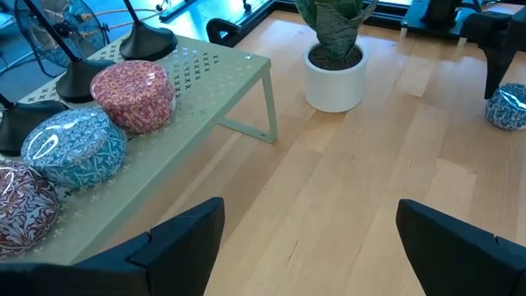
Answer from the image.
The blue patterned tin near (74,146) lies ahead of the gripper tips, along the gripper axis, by 3.7 in.
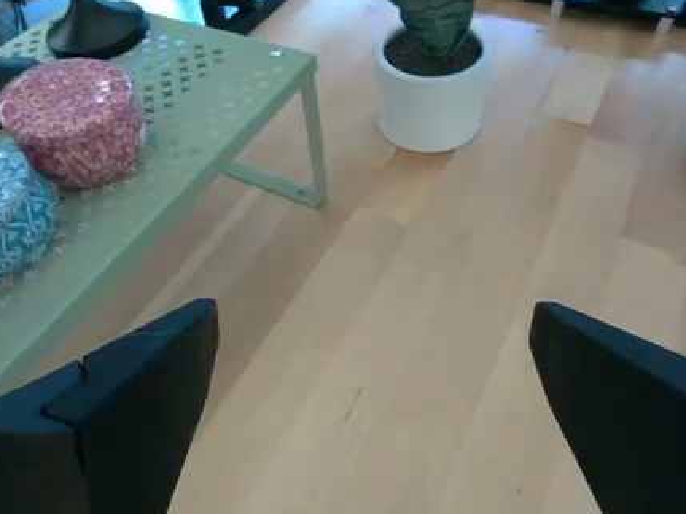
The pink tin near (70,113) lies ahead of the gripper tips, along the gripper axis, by 5.5 in.
